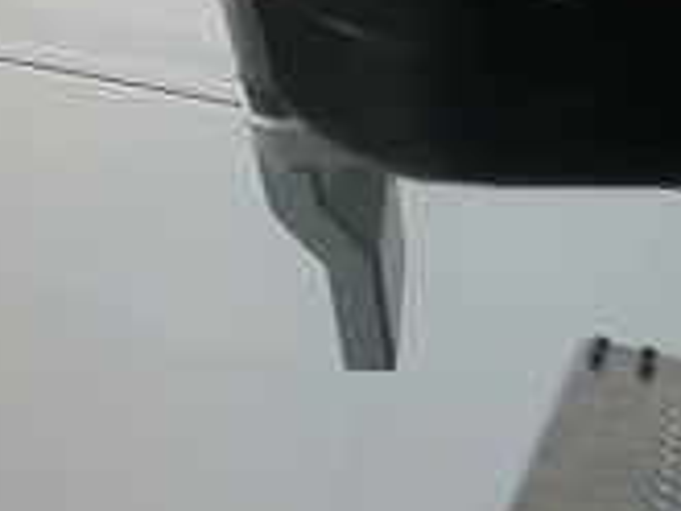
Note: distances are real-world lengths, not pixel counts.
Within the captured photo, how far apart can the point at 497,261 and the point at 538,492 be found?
27.70 inches

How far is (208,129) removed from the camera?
1.302 meters

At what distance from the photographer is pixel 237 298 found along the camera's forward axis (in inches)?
52.57

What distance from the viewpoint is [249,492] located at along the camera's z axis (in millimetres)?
1385

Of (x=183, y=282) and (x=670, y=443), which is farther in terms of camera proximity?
(x=183, y=282)

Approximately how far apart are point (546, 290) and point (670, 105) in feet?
3.825

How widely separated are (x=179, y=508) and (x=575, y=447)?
2.881 feet

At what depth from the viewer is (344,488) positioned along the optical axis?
1.352 metres

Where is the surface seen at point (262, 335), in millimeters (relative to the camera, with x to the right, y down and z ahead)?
(-81, 84, 1337)

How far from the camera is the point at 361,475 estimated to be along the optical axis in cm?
134.4

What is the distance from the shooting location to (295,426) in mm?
1351

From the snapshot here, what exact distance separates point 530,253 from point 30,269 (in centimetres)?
53.8

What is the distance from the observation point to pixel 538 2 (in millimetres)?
81

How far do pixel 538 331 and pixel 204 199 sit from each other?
368 mm

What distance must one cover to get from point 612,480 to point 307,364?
77.6cm

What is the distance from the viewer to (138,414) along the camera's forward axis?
4.594 ft

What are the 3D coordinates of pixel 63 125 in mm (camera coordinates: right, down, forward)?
(-279, -133, 1348)

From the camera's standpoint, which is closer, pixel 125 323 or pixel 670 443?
pixel 670 443

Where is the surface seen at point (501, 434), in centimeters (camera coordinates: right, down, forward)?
(16.5, 18.6, 128.7)

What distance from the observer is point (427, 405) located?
130.3 cm
